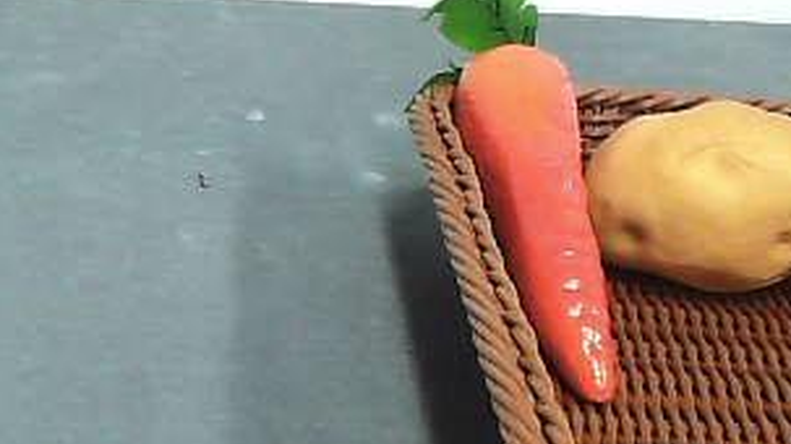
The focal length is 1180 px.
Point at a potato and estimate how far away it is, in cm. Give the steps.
Pixel: (713, 197)
Endpoints: (703, 106), (744, 289)
Span in the image = sqrt((744 - 703)^2 + (289 - 106)^2) = 188 px
Real span ≈ 6.3 cm
Depth = focal length * real span / span in the image = 1180 * 6.3 / 188 = 39.5 cm
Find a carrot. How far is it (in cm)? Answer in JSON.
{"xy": [518, 105], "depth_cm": 39.7}
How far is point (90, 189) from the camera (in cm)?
48.3
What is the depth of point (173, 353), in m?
0.38
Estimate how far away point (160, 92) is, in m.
0.58
